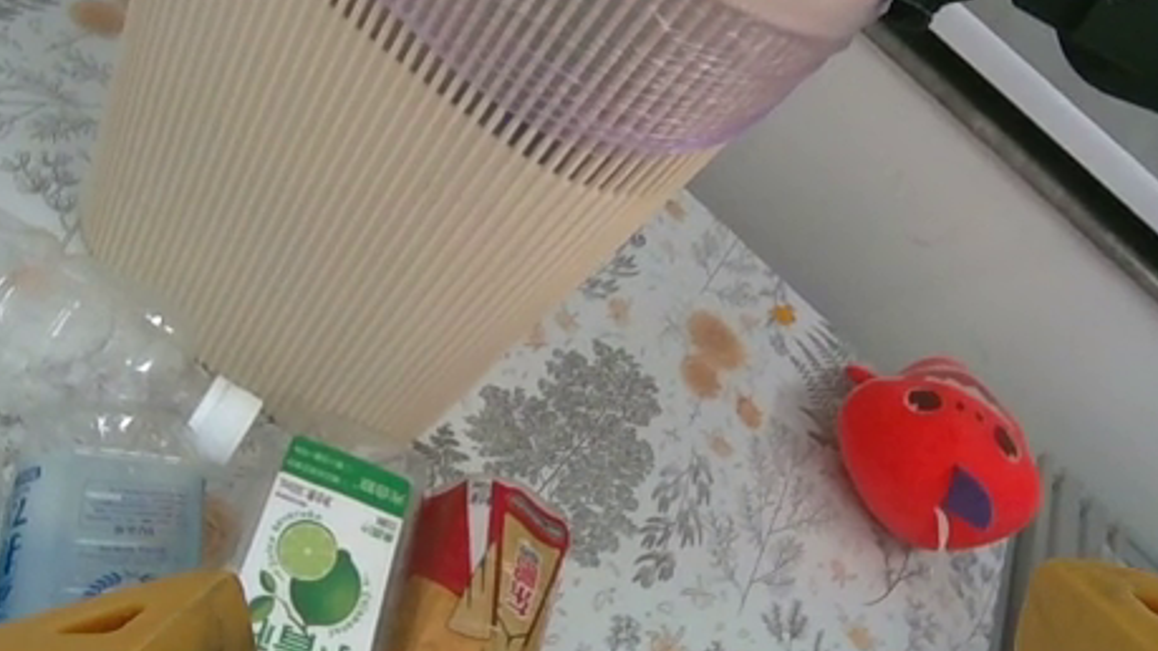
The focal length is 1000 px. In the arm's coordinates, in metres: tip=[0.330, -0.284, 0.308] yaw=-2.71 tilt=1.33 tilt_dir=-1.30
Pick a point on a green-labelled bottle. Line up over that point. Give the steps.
Green-labelled bottle: at (326, 576)
Spot straight below the gripper: below the picture
Error right in the picture ≈ 0.035 m
Error up in the picture ≈ 0.140 m
Picture right, in the arm's axes = (cos(yaw), sin(yaw)) = (cos(-2.71), sin(-2.71)) = (-0.908, -0.418)
Picture up, in the arm's axes = (-sin(yaw), cos(yaw)) = (0.418, -0.908)
Move = error right · picture right + error up · picture up = 0.035 · (-0.908, -0.418) + 0.140 · (0.418, -0.908) = (0.027, -0.142) m
Goal = tip + move = (0.330, -0.284) + (0.027, -0.142) = (0.357, -0.426) m
Length of the move = √(0.027² + (-0.142)²) = 0.145 m
Already lined up (within 0.02 m)? 0.145 ≥ 0.02, so no
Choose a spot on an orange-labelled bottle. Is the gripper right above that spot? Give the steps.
Orange-labelled bottle: at (480, 594)
Spot straight below the gripper: below the picture
Error right in the picture ≈ 0.088 m
Error up in the picture ≈ 0.141 m
Picture right, in the arm's axes = (cos(yaw), sin(yaw)) = (cos(-2.71), sin(-2.71)) = (-0.908, -0.418)
Picture up, in the arm's axes = (-sin(yaw), cos(yaw)) = (0.418, -0.908)
Move = error right · picture right + error up · picture up = 0.088 · (-0.908, -0.418) + 0.141 · (0.418, -0.908) = (-0.021, -0.165) m
Goal = tip + move = (0.330, -0.284) + (-0.021, -0.165) = (0.309, -0.449) m
Length of the move = √((-0.021)² + (-0.165)²) = 0.166 m
Lined up (within 0.02 m)? 0.166 ≥ 0.02, so no
